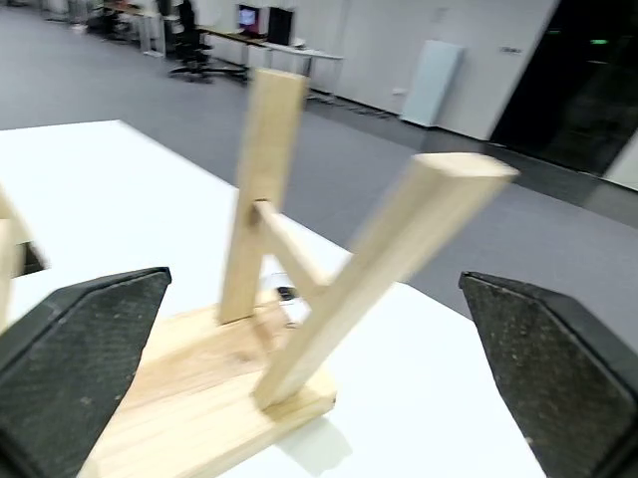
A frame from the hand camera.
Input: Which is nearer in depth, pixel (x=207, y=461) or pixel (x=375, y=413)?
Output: Of pixel (x=207, y=461) and pixel (x=375, y=413), the lower depth value goes to pixel (x=207, y=461).
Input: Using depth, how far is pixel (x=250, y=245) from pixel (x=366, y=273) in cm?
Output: The segment joining pixel (x=250, y=245) and pixel (x=366, y=273) has a length of 13.5 centimetres.
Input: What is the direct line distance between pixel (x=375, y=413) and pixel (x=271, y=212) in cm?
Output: In the real scene, pixel (x=375, y=413) and pixel (x=271, y=212) are separated by 20.1 centimetres, point to point.
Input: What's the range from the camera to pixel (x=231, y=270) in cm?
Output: Seen from the camera, pixel (x=231, y=270) lies at a depth of 25.8 centimetres.
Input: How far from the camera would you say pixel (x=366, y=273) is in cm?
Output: The camera's distance to pixel (x=366, y=273) comes out to 13.6 centimetres.
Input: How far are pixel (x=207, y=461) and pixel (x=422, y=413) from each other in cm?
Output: The Euclidean distance from pixel (x=207, y=461) to pixel (x=422, y=413) measures 18.7 centimetres.
